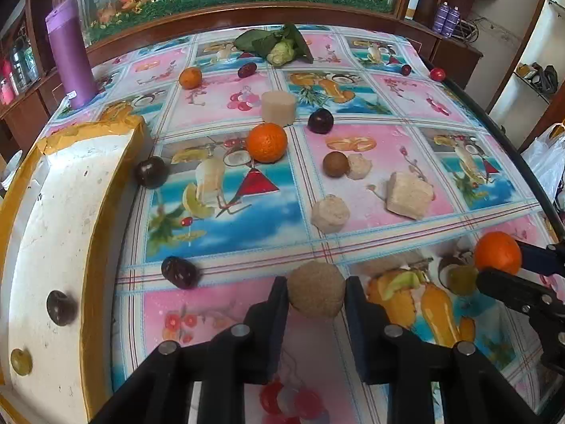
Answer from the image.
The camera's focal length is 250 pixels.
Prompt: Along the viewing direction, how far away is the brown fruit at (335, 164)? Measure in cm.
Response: Maybe 19.1 centimetres.

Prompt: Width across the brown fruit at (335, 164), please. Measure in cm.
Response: About 2.1 centimetres.

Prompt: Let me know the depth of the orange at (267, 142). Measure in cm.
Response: The depth is 18.3 centimetres.

